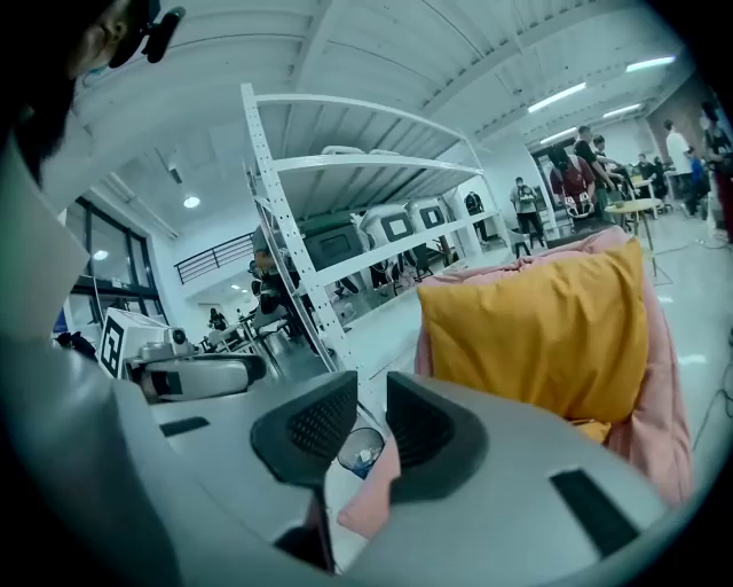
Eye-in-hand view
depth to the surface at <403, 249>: 71.2 cm.
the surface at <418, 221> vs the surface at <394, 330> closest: The surface at <394, 330>.
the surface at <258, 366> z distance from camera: 13.9 cm.
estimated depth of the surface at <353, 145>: 106.0 cm.
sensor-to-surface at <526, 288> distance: 26.0 cm.
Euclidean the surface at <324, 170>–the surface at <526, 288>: 78.6 cm.
